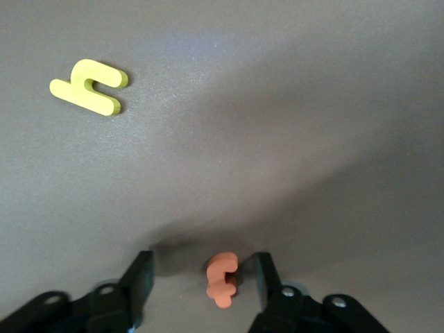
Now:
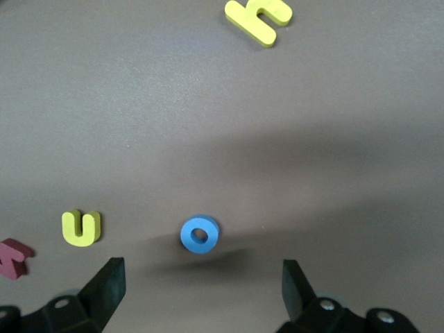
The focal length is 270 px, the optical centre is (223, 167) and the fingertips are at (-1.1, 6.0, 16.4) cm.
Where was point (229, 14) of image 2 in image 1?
[56, 94]
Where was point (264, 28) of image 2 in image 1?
[98, 100]
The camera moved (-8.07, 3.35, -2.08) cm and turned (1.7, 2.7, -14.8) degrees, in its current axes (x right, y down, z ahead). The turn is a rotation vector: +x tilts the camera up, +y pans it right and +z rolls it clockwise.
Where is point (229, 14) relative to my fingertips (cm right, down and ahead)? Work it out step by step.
Match in image 1: (56, 94)
Lens distortion: small
Corrected for the turn = (56, 94) rotated by (-1.7, -2.7, 14.8) degrees = (64, 58)
Shift in x = 64 - 229 = -165 px
Pixels from centre = 64 - 223 = -159 px
Depth = (focal length * move right - pixels from centre * move ahead) / shift = (270 * (-8.07) - (-159) * (-2.08)) / (-165) = (-2178.9 - 330.72) / (-165) = -2509.62 / (-165) = 15.2 cm
Right of the camera = (x - centre x) * depth / focal length = (229 - 223) * 15.2 / 270 = 0.3 cm
Down from the camera = (y - centre y) * depth / focal length = (14 - 167) * 15.2 / 270 = -8.6 cm
Offset = (right, down, depth) - fingertips = (0.3, -8.6, 15.2) - (-1.1, 6.0, 16.4) = (1.4, -14.6, -1.2) cm
Between the fingers? no
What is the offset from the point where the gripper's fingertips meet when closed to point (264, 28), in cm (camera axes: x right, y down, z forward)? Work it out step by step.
Match in image 1: (98, 100)
Lens distortion: small
Corrected for the turn = (98, 100) rotated by (-1.7, -2.7, 14.8) degrees = (104, 75)
Shift in x = 104 - 264 = -160 px
Pixels from centre = 104 - 223 = -119 px
Depth = (focal length * move right - pixels from centre * move ahead) / shift = (270 * (-8.07) - (-119) * (-2.08)) / (-160) = (-2178.9 - 247.52) / (-160) = -2426.42 / (-160) = 15.2 cm
Right of the camera = (x - centre x) * depth / focal length = (264 - 223) * 15.2 / 270 = 2.3 cm
Down from the camera = (y - centre y) * depth / focal length = (28 - 167) * 15.2 / 270 = -7.8 cm
Offset = (right, down, depth) - fingertips = (2.3, -7.8, 15.2) - (-1.1, 6.0, 16.4) = (3.4, -13.8, -1.2) cm
Between the fingers? no
